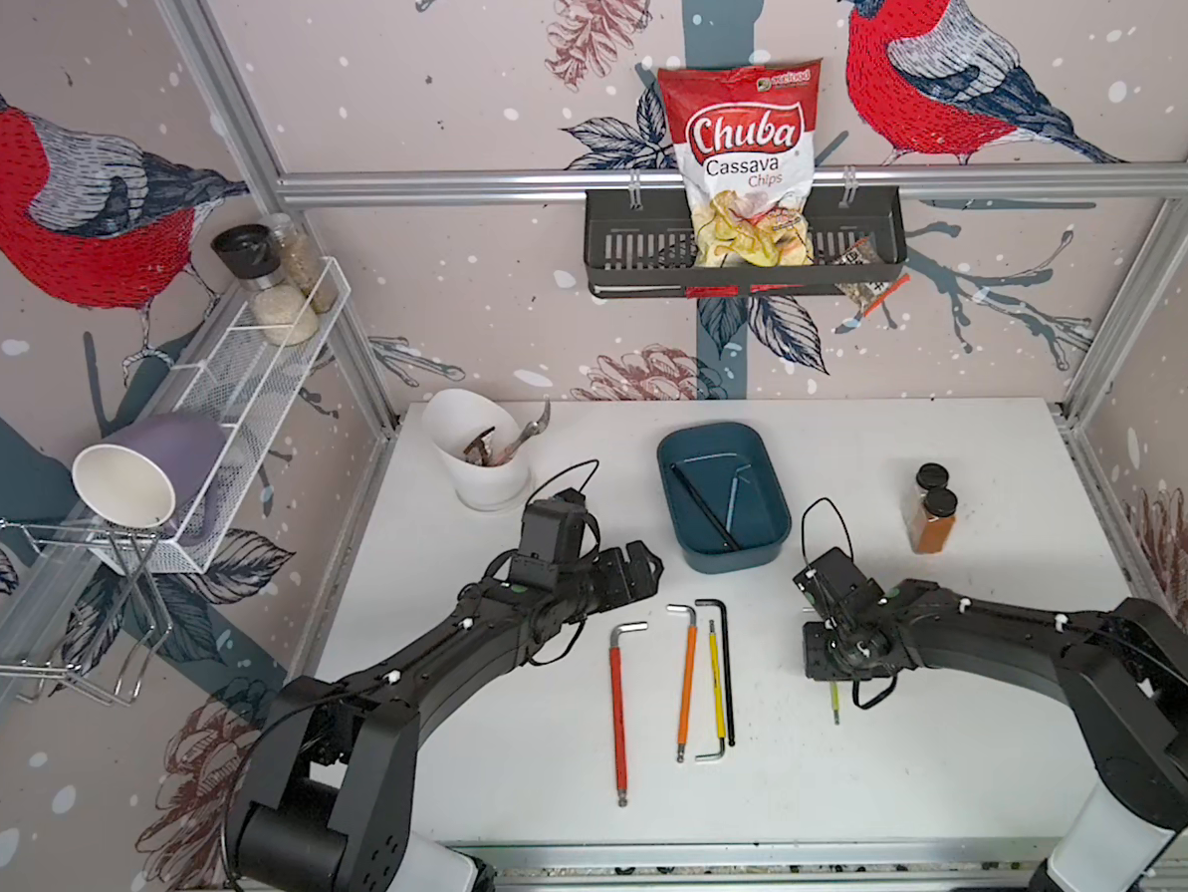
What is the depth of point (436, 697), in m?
0.52
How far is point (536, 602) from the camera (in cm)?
66.6
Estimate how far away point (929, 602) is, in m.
0.67
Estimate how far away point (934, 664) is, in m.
0.65
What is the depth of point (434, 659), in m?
0.54
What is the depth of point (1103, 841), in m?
0.57
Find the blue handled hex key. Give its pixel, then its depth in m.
(730, 507), 1.099 m
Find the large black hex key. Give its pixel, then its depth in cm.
(729, 686), 92.2 cm
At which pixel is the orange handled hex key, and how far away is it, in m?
(690, 672), 0.934 m
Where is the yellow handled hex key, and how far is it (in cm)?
(713, 641), 96.3 cm
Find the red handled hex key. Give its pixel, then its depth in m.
(614, 648), 0.957 m
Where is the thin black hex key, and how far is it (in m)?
(727, 538), 1.062 m
